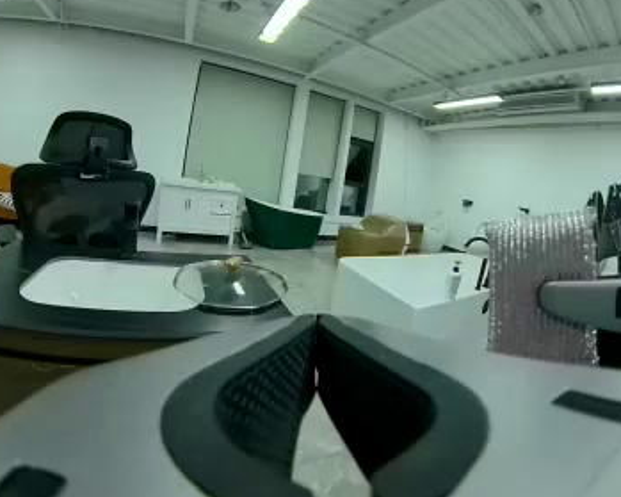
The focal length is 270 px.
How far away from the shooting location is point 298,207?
15.267 ft

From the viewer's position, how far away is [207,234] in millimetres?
3410

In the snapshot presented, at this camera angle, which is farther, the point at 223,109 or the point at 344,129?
the point at 344,129

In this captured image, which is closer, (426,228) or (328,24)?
(328,24)

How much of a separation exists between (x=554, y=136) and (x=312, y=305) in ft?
14.670

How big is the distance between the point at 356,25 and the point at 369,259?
2627 millimetres

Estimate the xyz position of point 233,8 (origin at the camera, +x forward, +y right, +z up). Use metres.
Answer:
(1.766, -0.729, 2.140)

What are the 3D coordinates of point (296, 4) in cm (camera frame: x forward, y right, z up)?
(167.6, -13.3, 204.4)

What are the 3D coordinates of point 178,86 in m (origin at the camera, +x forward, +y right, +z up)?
(3.053, -1.876, 2.172)

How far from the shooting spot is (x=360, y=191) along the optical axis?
5092mm

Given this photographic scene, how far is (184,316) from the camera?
545 mm

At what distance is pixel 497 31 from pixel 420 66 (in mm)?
1364

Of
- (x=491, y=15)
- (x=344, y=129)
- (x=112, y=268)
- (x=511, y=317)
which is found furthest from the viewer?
(x=344, y=129)

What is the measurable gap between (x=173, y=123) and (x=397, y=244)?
3.549 meters

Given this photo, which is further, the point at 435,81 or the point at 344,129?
the point at 344,129

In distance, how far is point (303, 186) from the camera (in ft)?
15.006

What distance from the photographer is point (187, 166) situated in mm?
3549

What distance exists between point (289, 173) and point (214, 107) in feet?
5.167

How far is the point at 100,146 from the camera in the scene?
0.706m

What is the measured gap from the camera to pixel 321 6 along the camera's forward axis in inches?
81.01

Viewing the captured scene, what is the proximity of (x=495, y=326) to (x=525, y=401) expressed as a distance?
178 millimetres

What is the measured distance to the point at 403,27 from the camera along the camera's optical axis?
220.1cm

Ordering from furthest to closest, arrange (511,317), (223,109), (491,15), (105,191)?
1. (223,109)
2. (491,15)
3. (105,191)
4. (511,317)
